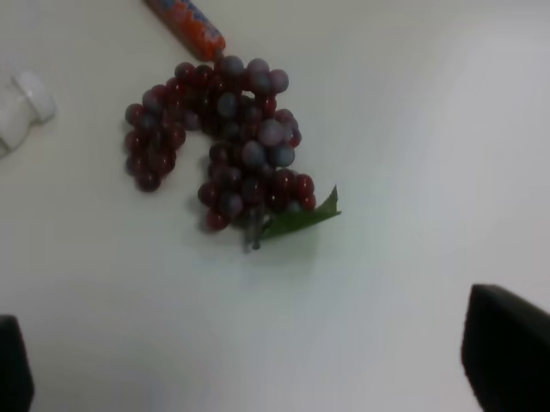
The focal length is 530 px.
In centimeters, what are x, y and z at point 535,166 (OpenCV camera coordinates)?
(21.7, -4.3, 45.2)

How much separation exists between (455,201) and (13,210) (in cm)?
35.0

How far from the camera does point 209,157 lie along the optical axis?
41.2 cm

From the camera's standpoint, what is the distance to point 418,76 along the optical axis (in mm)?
497

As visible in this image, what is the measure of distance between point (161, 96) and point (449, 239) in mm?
257

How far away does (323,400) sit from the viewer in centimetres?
35.3

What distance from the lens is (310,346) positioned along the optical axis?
370 mm

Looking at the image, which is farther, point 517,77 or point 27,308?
point 517,77

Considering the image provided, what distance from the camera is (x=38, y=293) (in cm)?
38.1

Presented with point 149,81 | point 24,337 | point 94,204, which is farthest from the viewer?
point 149,81

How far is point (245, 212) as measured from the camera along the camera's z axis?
1.246ft

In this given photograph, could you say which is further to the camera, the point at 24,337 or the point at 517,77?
the point at 517,77

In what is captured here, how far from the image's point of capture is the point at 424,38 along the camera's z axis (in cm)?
52.2

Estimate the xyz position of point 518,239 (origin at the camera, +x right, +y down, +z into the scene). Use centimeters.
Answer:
(18.7, 1.8, 41.6)

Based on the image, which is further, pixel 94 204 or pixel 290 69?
pixel 290 69

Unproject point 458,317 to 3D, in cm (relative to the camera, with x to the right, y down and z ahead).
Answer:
(12.9, 7.3, 38.4)

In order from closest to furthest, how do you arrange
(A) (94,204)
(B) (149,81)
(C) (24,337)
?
(C) (24,337), (A) (94,204), (B) (149,81)

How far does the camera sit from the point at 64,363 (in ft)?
1.174

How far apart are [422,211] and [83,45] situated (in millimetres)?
345

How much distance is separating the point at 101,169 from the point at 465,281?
300 millimetres

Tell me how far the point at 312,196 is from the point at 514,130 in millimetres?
204

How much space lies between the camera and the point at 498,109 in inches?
18.92

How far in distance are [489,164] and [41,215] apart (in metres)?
0.367
